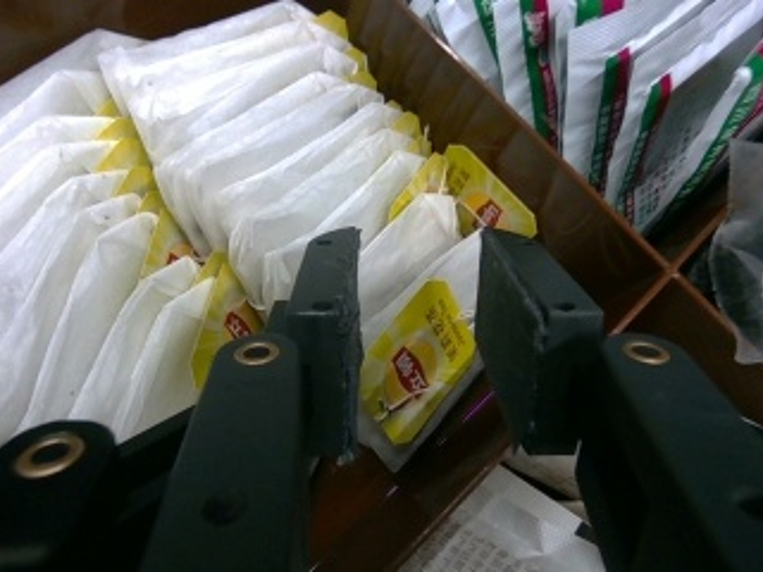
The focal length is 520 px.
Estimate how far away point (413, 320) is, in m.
0.11
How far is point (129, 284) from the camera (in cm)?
10.6
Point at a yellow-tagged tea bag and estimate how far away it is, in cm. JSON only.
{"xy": [420, 353], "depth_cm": 11.2}
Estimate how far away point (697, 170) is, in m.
0.12
